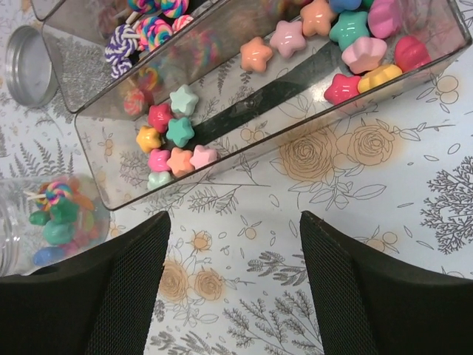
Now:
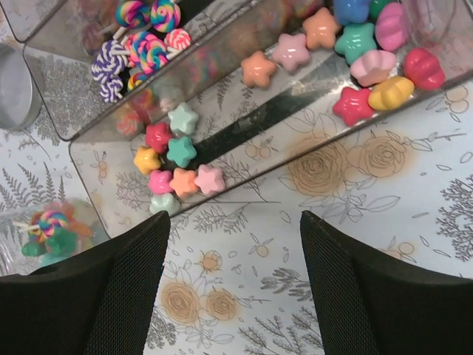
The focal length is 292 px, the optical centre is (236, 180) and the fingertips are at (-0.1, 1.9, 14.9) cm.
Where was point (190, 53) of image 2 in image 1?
[188, 31]
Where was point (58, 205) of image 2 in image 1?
[65, 179]
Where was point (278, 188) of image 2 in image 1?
[269, 171]
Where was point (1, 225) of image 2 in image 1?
[14, 196]
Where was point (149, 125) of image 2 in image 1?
[153, 105]
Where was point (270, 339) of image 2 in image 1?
[252, 321]
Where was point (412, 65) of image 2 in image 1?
[401, 52]
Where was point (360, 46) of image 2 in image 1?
[353, 34]
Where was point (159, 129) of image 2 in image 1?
[161, 109]
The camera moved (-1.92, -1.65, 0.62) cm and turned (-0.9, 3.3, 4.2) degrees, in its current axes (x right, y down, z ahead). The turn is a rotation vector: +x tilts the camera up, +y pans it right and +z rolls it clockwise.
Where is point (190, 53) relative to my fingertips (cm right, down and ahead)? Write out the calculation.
In image 1: (188, 31)
Lens distortion: small
Corrected for the turn = (188, 31) rotated by (0.9, -3.3, -4.2) degrees = (159, 28)
Shift in x = 159 - 190 = -31 px
Pixels from centre = 159 - 236 = -77 px
Depth = (focal length × move right - pixels from centre × move ahead) / shift = (292 × (-1.92) - (-77) × 0.62) / (-31) = (-560.64 - (-47.74)) / (-31) = -512.9 / (-31) = 16.5 cm
Right of the camera = (x - centre x) × depth / focal length = (190 - 236) × 16.5 / 292 = -2.6 cm
Down from the camera = (y - centre y) × depth / focal length = (53 - 180) × 16.5 / 292 = -7.2 cm
Offset = (right, down, depth) - fingertips = (-2.6, -7.2, 16.5) - (-0.1, 1.9, 14.9) = (-2.5, -9.1, 1.6) cm
Between the fingers? no
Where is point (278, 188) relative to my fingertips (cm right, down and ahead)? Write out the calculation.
In image 1: (269, 171)
Lens distortion: small
Corrected for the turn = (269, 171) rotated by (0.9, -3.3, -4.2) degrees = (251, 165)
Shift in x = 251 - 278 = -27 px
Pixels from centre = 251 - 236 = 15 px
Depth = (focal length × move right - pixels from centre × move ahead) / shift = (292 × (-1.92) - 15 × 0.62) / (-27) = (-560.64 - 9.3) / (-27) = -569.94 / (-27) = 21.1 cm
Right of the camera = (x - centre x) × depth / focal length = (278 - 236) × 21.1 / 292 = 3.0 cm
Down from the camera = (y - centre y) × depth / focal length = (188 - 180) × 21.1 / 292 = 0.6 cm
Offset = (right, down, depth) - fingertips = (3.0, 0.6, 21.1) - (-0.1, 1.9, 14.9) = (3.1, -1.3, 6.2) cm
Between the fingers? no
